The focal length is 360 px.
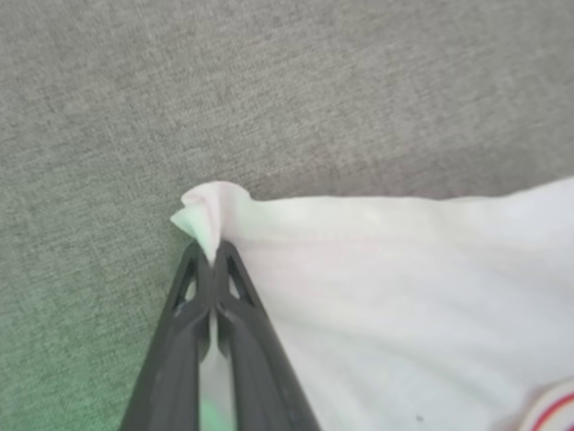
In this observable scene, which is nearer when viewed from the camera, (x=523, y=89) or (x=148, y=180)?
(x=148, y=180)

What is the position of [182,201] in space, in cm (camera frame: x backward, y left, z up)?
(-10.5, 3.2, 0.4)

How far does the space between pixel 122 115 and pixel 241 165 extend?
4.0 cm

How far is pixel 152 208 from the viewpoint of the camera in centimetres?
10.5

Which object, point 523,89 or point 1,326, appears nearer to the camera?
point 1,326

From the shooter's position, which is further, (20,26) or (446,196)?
(446,196)

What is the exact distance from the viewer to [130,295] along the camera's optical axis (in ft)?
0.341

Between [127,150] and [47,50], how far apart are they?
0.127 ft

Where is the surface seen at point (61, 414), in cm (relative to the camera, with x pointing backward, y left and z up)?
(-10.0, 6.8, -6.2)

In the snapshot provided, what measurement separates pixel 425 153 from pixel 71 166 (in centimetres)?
11.6

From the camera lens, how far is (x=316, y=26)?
118mm

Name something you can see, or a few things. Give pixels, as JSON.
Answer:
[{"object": "garment", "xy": [407, 272]}]

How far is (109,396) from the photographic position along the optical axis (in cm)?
10.4

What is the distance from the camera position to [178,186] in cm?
10.6

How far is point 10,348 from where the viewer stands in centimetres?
9.5

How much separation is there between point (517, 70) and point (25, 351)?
0.192 m

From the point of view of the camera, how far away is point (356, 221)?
109mm

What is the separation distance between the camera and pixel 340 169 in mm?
122
